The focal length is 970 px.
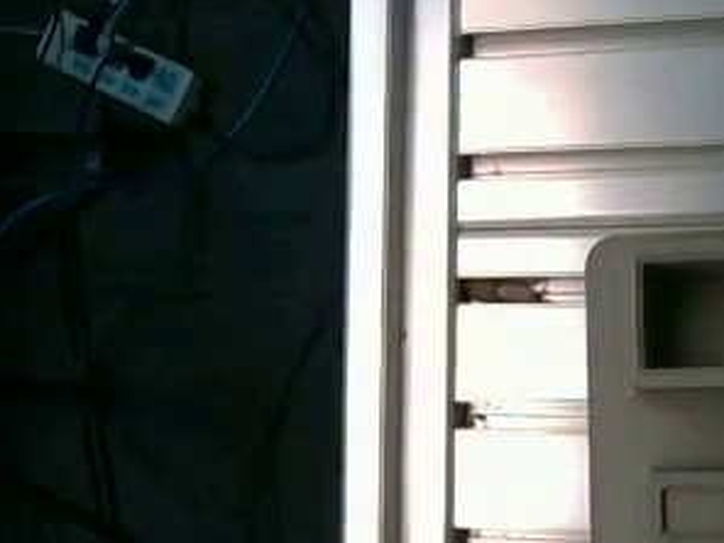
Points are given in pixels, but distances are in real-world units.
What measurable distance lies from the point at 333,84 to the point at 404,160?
821mm

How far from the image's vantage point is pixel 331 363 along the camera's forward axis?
1.082 metres

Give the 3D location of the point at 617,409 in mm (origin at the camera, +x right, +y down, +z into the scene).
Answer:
(75, 41, 278)

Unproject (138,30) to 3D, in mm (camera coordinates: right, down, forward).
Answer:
(-261, -284, 1223)

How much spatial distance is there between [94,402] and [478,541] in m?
0.956

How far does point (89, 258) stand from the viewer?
1211 mm

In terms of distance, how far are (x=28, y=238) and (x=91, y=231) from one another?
0.091 m

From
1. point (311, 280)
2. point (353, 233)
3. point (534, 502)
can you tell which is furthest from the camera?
point (311, 280)

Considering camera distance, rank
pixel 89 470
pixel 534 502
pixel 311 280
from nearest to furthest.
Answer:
1. pixel 534 502
2. pixel 311 280
3. pixel 89 470

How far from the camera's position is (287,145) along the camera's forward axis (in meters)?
1.134

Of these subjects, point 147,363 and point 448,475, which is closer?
point 448,475

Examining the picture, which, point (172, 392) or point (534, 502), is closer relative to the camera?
point (534, 502)

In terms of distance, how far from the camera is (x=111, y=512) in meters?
1.162

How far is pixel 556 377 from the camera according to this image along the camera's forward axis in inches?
11.53

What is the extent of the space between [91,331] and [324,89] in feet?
1.302

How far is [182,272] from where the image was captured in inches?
45.82

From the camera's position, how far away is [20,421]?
4.002 feet

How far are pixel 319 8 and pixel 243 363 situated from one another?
410 mm

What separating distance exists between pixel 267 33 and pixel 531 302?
919 mm

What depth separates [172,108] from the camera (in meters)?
1.177

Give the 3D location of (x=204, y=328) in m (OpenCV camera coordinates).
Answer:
(-0.178, 0.067, 1.145)

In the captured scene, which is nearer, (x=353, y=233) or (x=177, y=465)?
(x=353, y=233)

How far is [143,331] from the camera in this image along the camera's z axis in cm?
117.4
